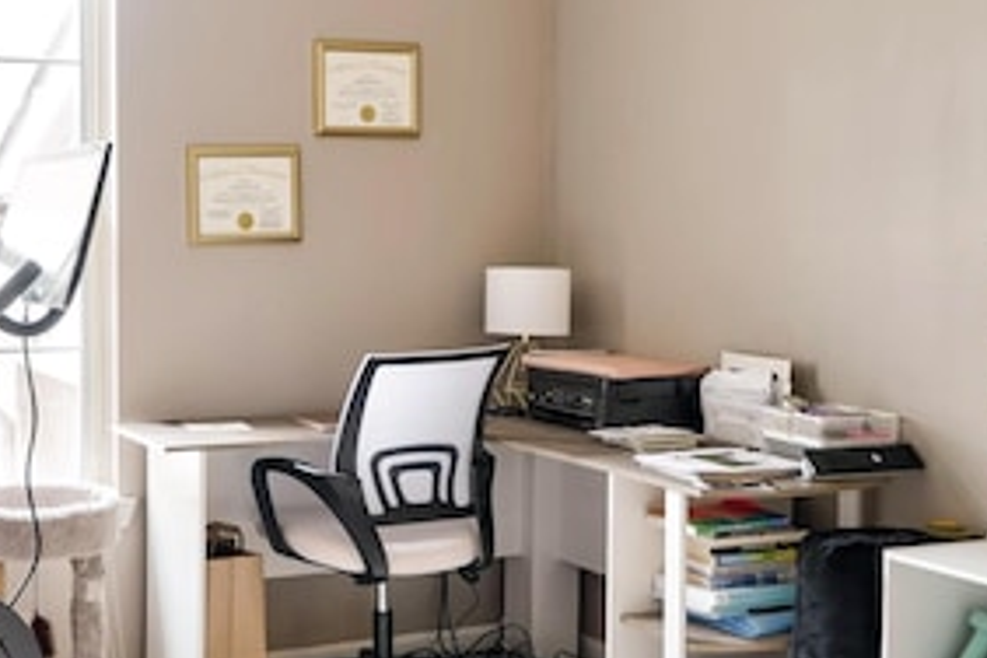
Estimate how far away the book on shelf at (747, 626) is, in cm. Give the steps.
Edge pixels: (689, 622), (794, 618)
True size ≈ 23.6 cm
Size in the image = √((794 − 689)² + (622 − 618)²) = 105 px
Focal length ≈ 1930 px
Depth = focal length × true size / size in the image = 1930 × 23.6 / 105 = 433.8 cm
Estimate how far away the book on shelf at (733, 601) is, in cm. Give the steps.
Edge pixels: (685, 602), (794, 600)
True size ≈ 24.5 cm
Size in the image = √((794 − 685)² + (602 − 600)²) = 109 px
Depth = focal length × true size / size in the image = 1930 × 24.5 / 109 = 433.8 cm
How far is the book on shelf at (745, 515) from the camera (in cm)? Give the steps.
Edge pixels: (687, 526), (802, 526)
True size ≈ 26.0 cm
Size in the image = 802 − 687 = 115 px
Depth = focal length × true size / size in the image = 1930 × 26.0 / 115 = 436.3 cm
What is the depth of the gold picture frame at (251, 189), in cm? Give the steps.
Edge pixels: (186, 193), (301, 193)
True size ≈ 31.8 cm
Size in the image = 301 − 186 = 115 px
Depth = focal length × true size / size in the image = 1930 × 31.8 / 115 = 533.7 cm
